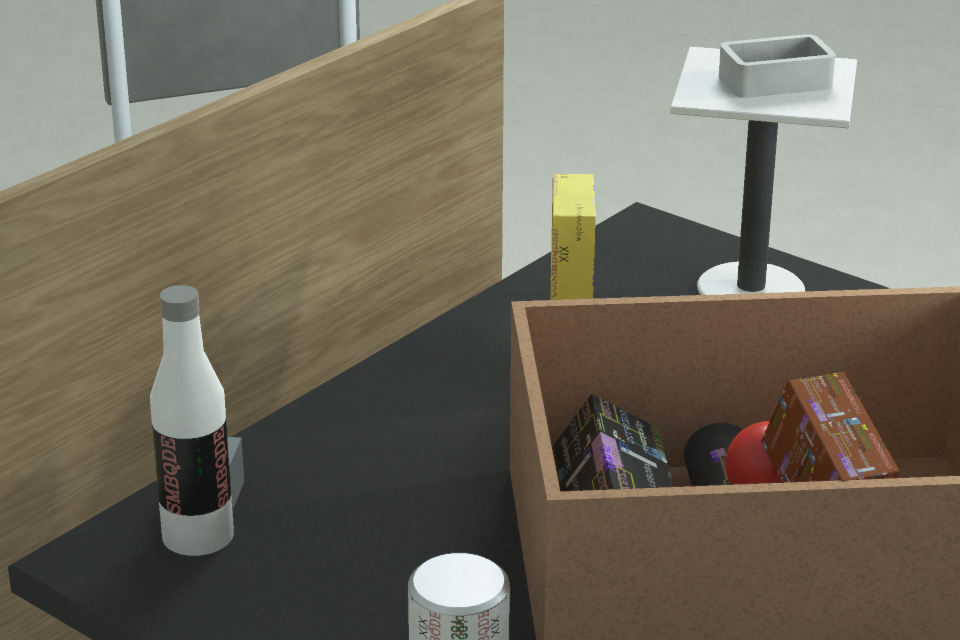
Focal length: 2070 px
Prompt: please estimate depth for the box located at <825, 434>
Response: roughly 1.54 m

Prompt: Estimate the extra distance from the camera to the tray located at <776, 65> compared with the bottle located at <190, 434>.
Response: roughly 0.31 m

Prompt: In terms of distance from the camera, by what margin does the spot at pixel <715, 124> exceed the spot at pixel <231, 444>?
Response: roughly 2.99 m

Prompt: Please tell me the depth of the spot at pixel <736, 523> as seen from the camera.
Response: roughly 1.51 m

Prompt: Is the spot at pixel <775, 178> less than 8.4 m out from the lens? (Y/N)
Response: Y

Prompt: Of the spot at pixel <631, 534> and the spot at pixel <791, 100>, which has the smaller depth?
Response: the spot at pixel <631, 534>

